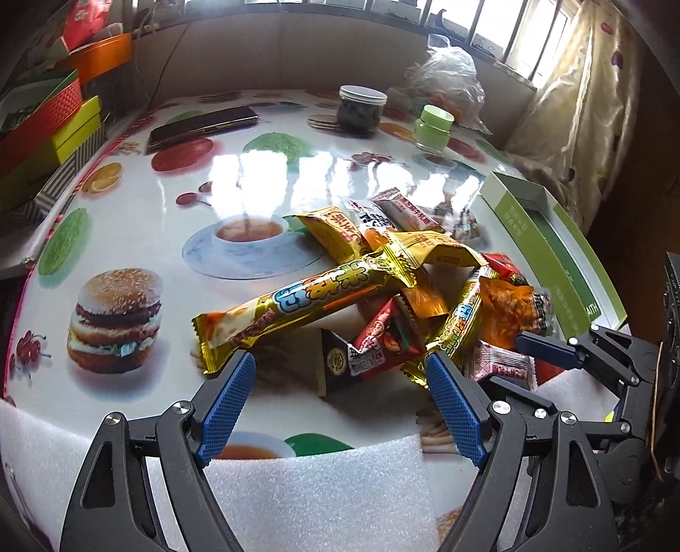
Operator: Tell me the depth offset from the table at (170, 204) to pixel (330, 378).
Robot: Roughly -0.063 metres.
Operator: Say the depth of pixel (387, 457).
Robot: Roughly 0.117 metres.
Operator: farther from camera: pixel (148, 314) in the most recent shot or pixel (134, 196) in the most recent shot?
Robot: Pixel (134, 196) in the most recent shot.
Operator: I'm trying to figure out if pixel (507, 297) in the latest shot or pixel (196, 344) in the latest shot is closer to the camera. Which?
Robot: Pixel (196, 344) in the latest shot.
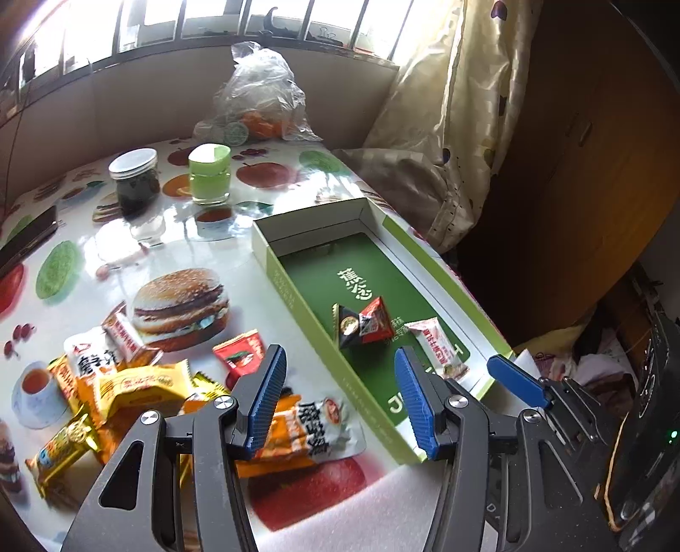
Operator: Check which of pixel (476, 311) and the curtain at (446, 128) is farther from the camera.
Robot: The curtain at (446, 128).
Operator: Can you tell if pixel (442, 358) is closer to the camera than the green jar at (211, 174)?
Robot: Yep.
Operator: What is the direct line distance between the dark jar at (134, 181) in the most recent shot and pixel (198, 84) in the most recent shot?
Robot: Roughly 0.314 metres.
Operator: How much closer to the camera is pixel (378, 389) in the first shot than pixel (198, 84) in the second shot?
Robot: 0.218 metres.
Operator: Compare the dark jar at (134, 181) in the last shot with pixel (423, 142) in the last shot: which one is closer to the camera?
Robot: The dark jar at (134, 181) in the last shot.
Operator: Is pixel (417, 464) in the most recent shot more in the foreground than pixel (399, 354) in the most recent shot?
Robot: Nope.
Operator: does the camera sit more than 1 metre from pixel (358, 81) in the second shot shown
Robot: Nope.
